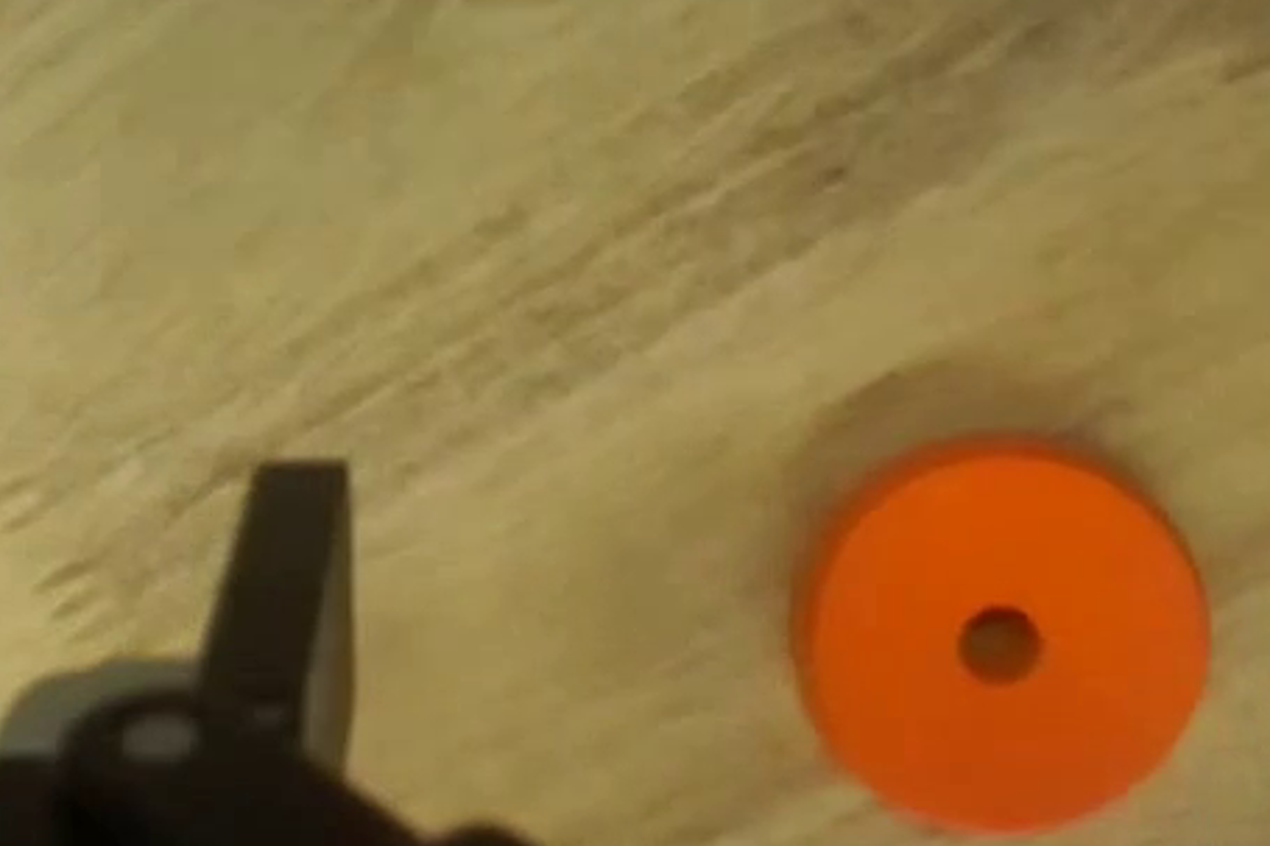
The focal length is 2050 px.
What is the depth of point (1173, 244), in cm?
18.9
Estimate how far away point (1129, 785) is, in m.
0.180
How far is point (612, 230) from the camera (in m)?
0.192
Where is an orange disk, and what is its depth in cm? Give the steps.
Pixel: (1006, 610)
Endpoints: (796, 636), (1207, 636)
Size in the image = 1207 - 796 = 411 px
True size ~ 3.5 cm
Depth = focal length * true size / size in the image = 2050 * 3.5 / 411 = 17.5 cm
